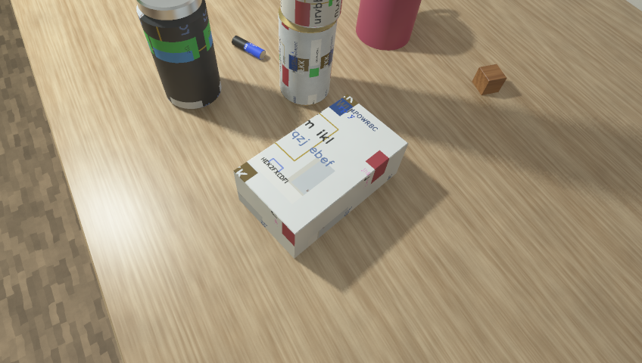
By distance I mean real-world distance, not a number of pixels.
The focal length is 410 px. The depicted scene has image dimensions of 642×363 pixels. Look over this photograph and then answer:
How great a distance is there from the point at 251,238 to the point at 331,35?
240 millimetres

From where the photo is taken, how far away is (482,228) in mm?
464

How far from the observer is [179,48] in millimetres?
439

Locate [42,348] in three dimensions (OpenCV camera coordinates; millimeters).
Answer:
(-791, 473, 1171)

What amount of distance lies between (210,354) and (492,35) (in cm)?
59.9

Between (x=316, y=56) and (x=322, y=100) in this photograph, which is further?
(x=322, y=100)

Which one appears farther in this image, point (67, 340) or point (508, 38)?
point (67, 340)

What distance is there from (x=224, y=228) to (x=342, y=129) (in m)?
0.166

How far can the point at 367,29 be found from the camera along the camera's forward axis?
1.951ft

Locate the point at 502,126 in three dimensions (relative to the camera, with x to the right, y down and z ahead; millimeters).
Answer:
(240, -73, 547)

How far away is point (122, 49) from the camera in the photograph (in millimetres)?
575

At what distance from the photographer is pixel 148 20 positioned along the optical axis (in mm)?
418

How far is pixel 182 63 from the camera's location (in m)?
0.457

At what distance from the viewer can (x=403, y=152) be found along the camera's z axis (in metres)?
0.453

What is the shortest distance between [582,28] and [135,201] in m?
0.719

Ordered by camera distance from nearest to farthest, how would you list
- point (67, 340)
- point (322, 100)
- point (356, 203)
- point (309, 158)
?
1. point (309, 158)
2. point (356, 203)
3. point (322, 100)
4. point (67, 340)

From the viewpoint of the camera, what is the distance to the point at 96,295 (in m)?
1.258

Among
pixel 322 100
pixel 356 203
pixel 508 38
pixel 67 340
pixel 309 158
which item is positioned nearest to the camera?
pixel 309 158

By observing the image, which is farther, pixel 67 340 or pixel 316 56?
pixel 67 340

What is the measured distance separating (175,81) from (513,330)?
1.479 feet

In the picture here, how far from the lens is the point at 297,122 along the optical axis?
0.527 m

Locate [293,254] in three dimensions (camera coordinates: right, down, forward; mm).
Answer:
(-28, 75, 422)

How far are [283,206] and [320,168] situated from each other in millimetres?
58
